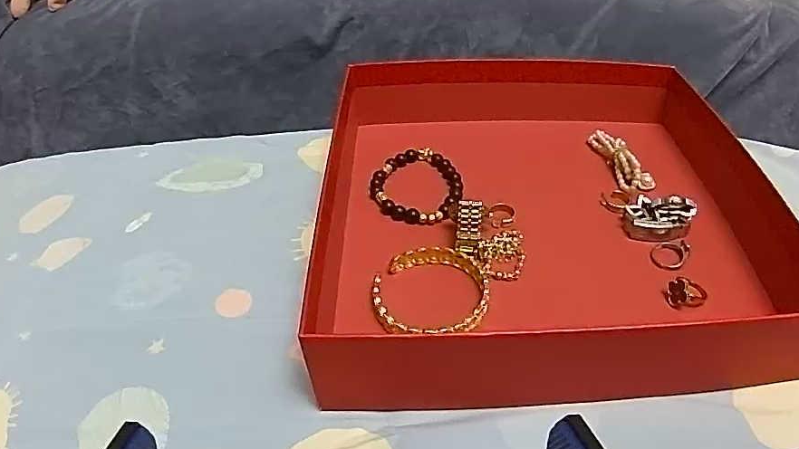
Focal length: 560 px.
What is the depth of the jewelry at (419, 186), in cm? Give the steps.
True size ≈ 5.5 cm
Edge pixels: (370, 186), (462, 186)
Size in the image = 462 − 370 = 92 px
Distance = focal length × true size ÷ size in the image = 560 × 5.5 ÷ 92 = 33.5 cm
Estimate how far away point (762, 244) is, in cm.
24.8
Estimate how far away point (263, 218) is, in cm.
33.1
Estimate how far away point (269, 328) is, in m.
0.270
